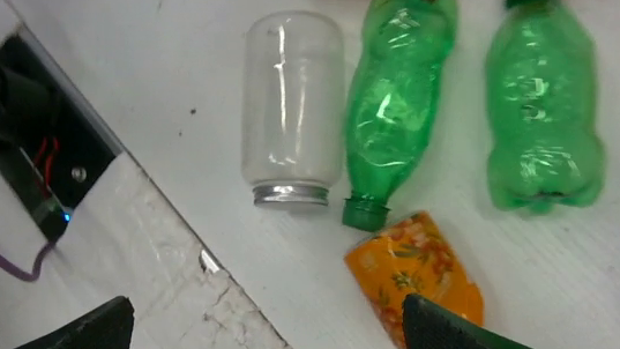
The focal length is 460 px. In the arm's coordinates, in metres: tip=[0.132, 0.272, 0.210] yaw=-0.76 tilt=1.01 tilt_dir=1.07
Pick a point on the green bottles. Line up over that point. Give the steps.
Green bottles: at (398, 84)
Spot straight below the gripper: (360, 288)
Offset right in the image: about 0.027 m
Offset up in the image: about 0.129 m
Image right, in the arm's axes = (cos(yaw), sin(yaw)) = (cos(-0.76), sin(-0.76)) = (0.725, -0.689)
Image up, in the arm's axes = (-sin(yaw), cos(yaw)) = (0.689, 0.725)
Move = offset right * image right + offset up * image up = 0.027 * (0.725, -0.689) + 0.129 * (0.689, 0.725) = (0.108, 0.075) m
Target = tip + move = (0.132, 0.272) + (0.108, 0.075) = (0.240, 0.347) m
Length of the move = sqrt(0.108^2 + 0.075^2) = 0.131 m
Lined up before moving (within 0.02 m)? 0.131 >= 0.02, so no
